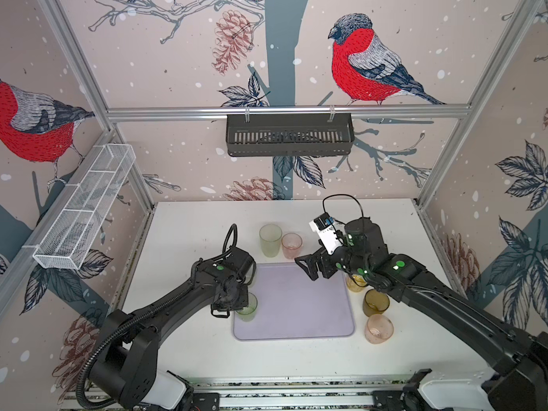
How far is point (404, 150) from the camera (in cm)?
108.4
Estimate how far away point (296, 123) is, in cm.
95.1
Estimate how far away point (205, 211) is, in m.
1.23
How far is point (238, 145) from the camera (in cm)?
93.6
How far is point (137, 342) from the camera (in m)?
0.42
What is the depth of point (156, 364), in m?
0.46
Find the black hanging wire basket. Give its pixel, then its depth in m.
(247, 135), 0.952 m
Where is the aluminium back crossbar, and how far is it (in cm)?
(231, 113), 94.5 cm
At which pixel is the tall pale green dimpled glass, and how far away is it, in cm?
(270, 235), 98.6 cm
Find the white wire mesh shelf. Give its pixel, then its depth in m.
(62, 247), 0.703 m
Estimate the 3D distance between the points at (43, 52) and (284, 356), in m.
1.04
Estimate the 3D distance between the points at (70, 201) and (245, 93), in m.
0.60
